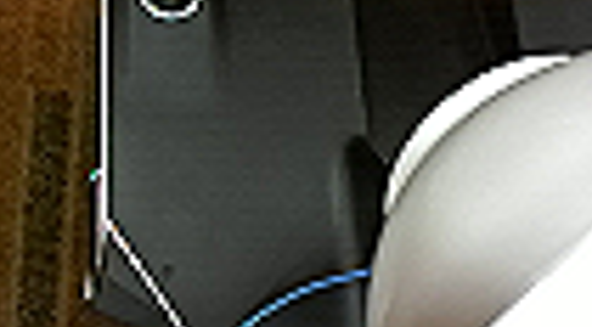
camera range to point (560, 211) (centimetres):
8.8
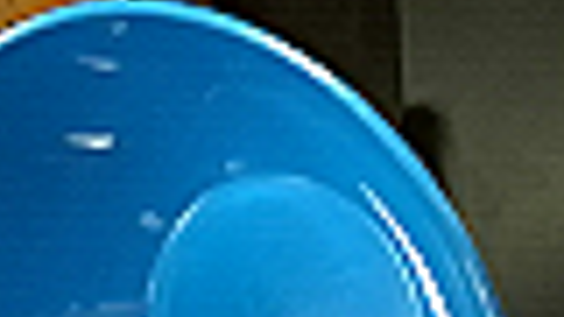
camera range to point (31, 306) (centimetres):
18.9
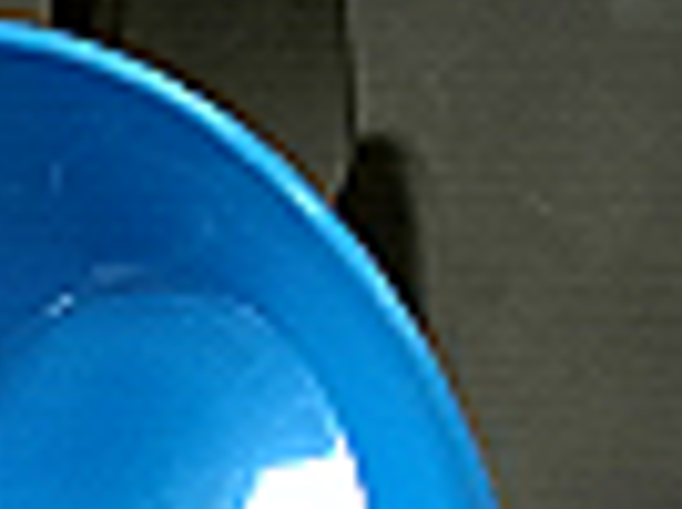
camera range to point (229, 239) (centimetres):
14.1
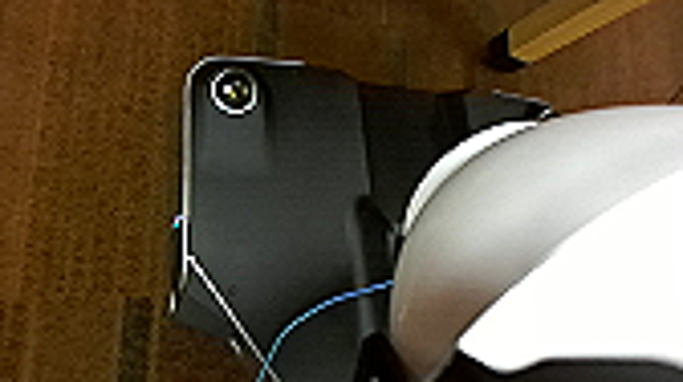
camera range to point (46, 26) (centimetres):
65.0
